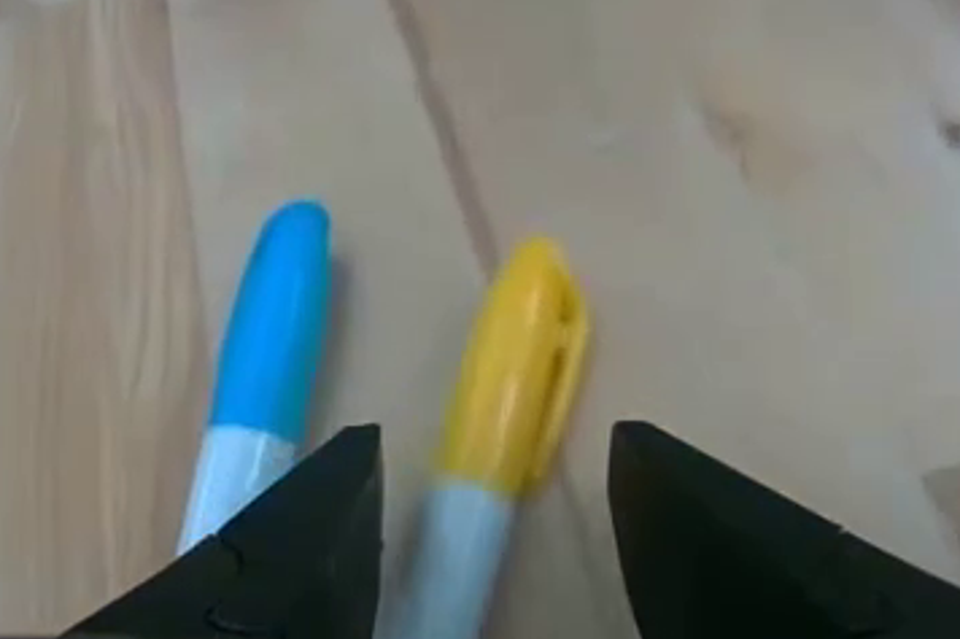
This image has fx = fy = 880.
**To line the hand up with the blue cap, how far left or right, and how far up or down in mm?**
Left 31 mm / up 9 mm

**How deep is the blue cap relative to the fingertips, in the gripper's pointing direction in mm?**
14 mm

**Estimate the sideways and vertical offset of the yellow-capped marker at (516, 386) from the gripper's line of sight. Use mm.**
Right 2 mm / up 9 mm

